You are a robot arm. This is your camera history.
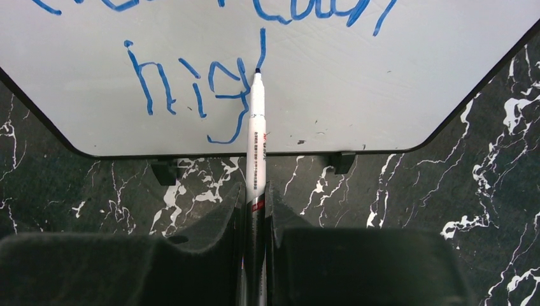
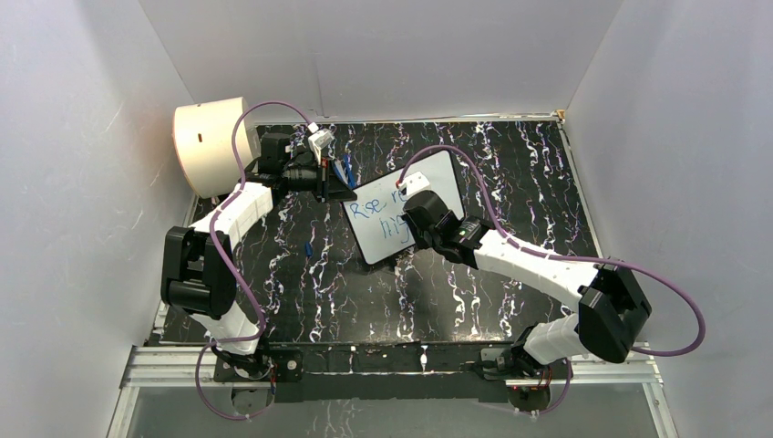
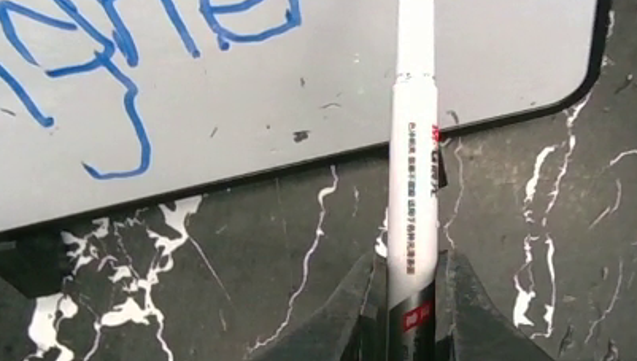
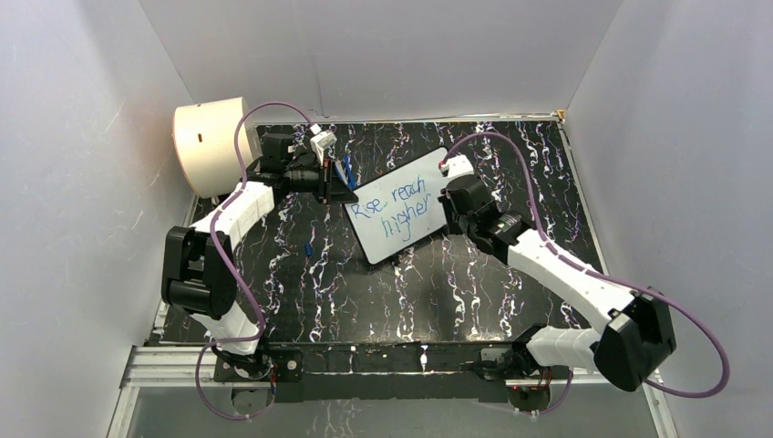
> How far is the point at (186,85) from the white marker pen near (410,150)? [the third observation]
11.6cm
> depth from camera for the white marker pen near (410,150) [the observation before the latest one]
Its depth is about 13.8cm.
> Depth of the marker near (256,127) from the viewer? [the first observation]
Close to 15.1cm.
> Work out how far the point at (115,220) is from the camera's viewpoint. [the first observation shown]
The depth is 25.1cm.
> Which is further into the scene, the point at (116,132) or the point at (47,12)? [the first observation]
The point at (116,132) is the more distant one.
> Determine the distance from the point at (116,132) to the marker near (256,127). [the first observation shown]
11.6cm
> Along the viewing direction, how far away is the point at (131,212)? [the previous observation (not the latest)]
Roughly 30.6cm.
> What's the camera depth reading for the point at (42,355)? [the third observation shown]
Estimated at 30.7cm.
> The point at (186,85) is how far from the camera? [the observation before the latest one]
Estimated at 23.5cm.
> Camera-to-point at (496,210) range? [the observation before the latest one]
29.4cm or so.
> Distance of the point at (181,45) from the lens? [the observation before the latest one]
Approximately 22.1cm.
